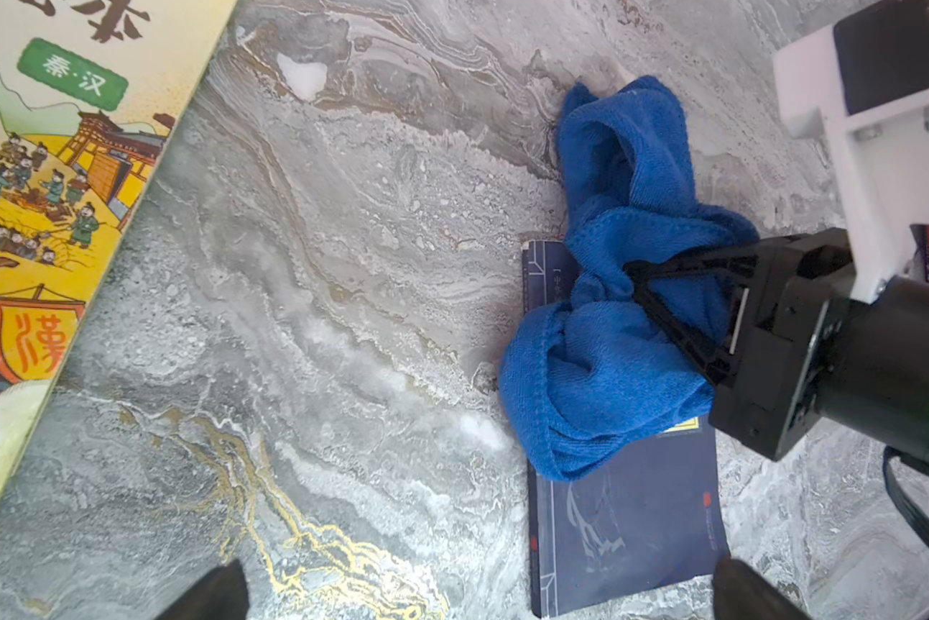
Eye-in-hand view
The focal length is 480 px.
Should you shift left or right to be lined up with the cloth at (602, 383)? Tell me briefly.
From what I can see, right.
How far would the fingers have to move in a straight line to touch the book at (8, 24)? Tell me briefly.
Estimated at 23.4 cm.
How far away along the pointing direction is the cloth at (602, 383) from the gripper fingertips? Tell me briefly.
12.2 cm ahead.
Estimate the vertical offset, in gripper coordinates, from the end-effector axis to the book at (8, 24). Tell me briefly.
It's 9.6 cm up.
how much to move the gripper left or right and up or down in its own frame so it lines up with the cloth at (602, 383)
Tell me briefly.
Move 5.6 cm to the right and 4.0 cm down.
